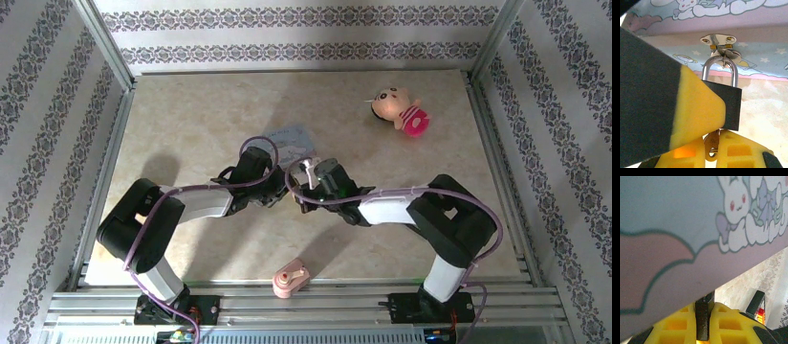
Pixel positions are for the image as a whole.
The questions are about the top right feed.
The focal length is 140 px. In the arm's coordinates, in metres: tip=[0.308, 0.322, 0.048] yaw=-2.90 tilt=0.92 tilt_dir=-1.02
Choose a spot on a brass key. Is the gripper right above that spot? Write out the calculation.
Brass key: pixel (711, 141)
Going straight down, the gripper lands at: (708, 137)
Error right in the image ≈ 0.008 m
Error up in the image ≈ -0.003 m
Image right, in the arm's axes = (cos(yaw), sin(yaw)) = (cos(-2.90), sin(-2.90)) = (-0.971, -0.239)
Image up, in the arm's axes = (-sin(yaw), cos(yaw)) = (0.239, -0.971)
Move = error right * image right + error up * image up = 0.008 * (-0.971, -0.239) + (-0.003) * (0.239, -0.971) = (-0.008, 0.001) m
Target = tip + move = (0.308, 0.322) + (-0.008, 0.001) = (0.300, 0.323) m
Length of the move = sqrt((-0.008)^2 + 0.001^2) = 0.008 m
Lined up (within 0.02 m)? 0.008 < 0.02, so yes
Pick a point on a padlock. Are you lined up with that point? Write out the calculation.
Padlock: pixel (732, 105)
Going straight down, the gripper lands at: (708, 137)
Error right in the image ≈ 0.020 m
Error up in the image ≈ 0.019 m
Image right, in the arm's axes = (cos(yaw), sin(yaw)) = (cos(-2.90), sin(-2.90)) = (-0.971, -0.239)
Image up, in the arm's axes = (-sin(yaw), cos(yaw)) = (0.239, -0.971)
Move = error right * image right + error up * image up = 0.020 * (-0.971, -0.239) + 0.019 * (0.239, -0.971) = (-0.015, -0.023) m
Target = tip + move = (0.308, 0.322) + (-0.015, -0.023) = (0.293, 0.299) m
Length of the move = sqrt((-0.015)^2 + (-0.023)^2) = 0.027 m
Lined up (within 0.02 m)? 0.027 >= 0.02, so no
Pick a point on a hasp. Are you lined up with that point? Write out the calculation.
Hasp: pixel (718, 40)
Going straight down, the gripper lands at: (708, 137)
Error right in the image ≈ 0.017 m
Error up in the image ≈ 0.058 m
Image right, in the arm's axes = (cos(yaw), sin(yaw)) = (cos(-2.90), sin(-2.90)) = (-0.971, -0.239)
Image up, in the arm's axes = (-sin(yaw), cos(yaw)) = (0.239, -0.971)
Move = error right * image right + error up * image up = 0.017 * (-0.971, -0.239) + 0.058 * (0.239, -0.971) = (-0.003, -0.060) m
Target = tip + move = (0.308, 0.322) + (-0.003, -0.060) = (0.305, 0.262) m
Length of the move = sqrt((-0.003)^2 + (-0.060)^2) = 0.060 m
Lined up (within 0.02 m)? 0.060 >= 0.02, so no
